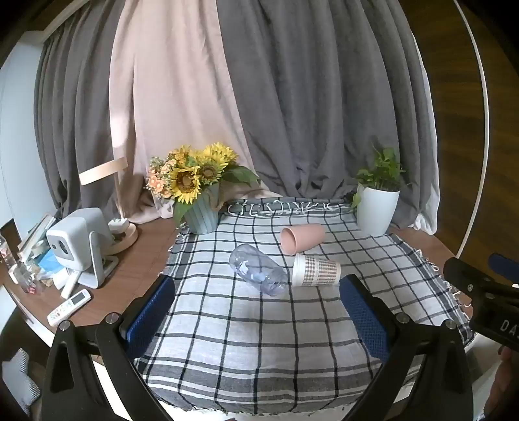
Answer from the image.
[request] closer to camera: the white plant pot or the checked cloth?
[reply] checked cloth
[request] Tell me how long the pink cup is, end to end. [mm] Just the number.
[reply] 124
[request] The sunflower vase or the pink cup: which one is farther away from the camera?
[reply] sunflower vase
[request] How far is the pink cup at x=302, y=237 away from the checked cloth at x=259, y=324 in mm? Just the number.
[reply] 236
